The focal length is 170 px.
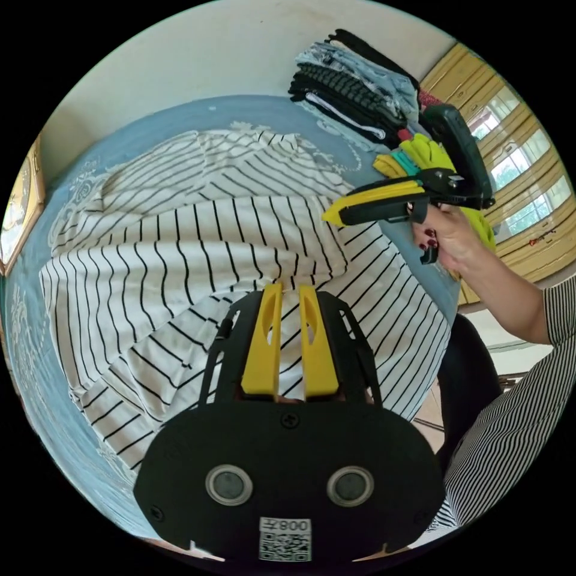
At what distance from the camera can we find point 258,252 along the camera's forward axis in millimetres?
201

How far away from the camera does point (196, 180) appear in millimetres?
210

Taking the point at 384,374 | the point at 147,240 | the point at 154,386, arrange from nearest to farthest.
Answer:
the point at 154,386 < the point at 147,240 < the point at 384,374

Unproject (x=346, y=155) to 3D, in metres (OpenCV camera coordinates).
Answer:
(0.158, -0.383, 0.359)

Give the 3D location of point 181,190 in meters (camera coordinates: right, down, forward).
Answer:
(-0.167, -0.158, 0.199)

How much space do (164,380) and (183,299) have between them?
0.089m

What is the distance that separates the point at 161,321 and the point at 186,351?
0.135 ft

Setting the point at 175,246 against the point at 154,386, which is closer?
the point at 154,386

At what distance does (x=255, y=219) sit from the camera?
0.216 meters

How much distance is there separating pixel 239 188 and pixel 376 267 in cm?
25.2

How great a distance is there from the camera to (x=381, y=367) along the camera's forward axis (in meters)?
0.209

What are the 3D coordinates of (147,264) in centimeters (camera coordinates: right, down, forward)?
(-16.6, -3.4, 15.4)

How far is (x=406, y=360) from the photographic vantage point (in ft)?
0.735

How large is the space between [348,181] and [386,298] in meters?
0.271

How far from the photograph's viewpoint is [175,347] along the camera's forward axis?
148 millimetres

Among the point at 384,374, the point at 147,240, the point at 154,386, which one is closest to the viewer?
the point at 154,386

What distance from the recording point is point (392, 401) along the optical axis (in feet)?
0.670

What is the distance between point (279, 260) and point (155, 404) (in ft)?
0.730

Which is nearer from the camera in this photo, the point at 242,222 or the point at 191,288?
the point at 191,288

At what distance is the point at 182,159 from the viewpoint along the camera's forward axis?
212mm

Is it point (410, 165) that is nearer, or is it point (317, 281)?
point (317, 281)

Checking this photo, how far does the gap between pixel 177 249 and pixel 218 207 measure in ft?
0.264

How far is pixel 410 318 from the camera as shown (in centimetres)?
24.7
